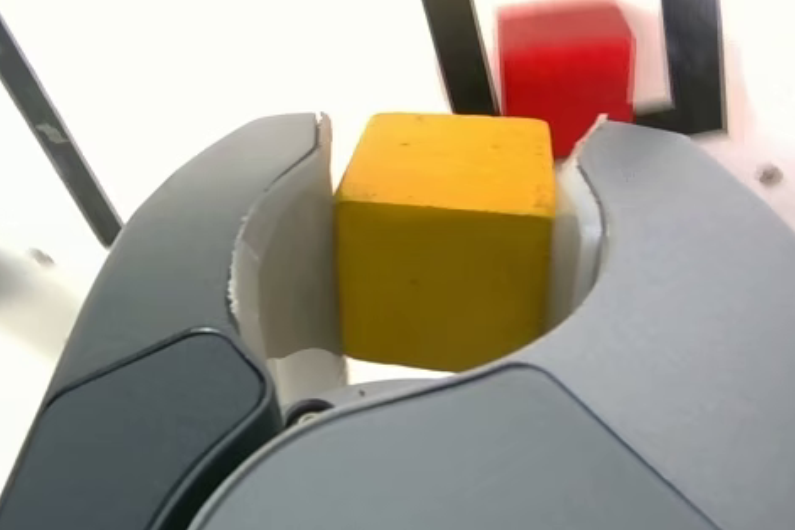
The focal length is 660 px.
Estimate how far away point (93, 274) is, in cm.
35.1
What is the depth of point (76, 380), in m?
0.071
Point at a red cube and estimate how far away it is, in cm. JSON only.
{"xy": [566, 51], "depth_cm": 20.0}
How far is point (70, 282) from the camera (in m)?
0.358
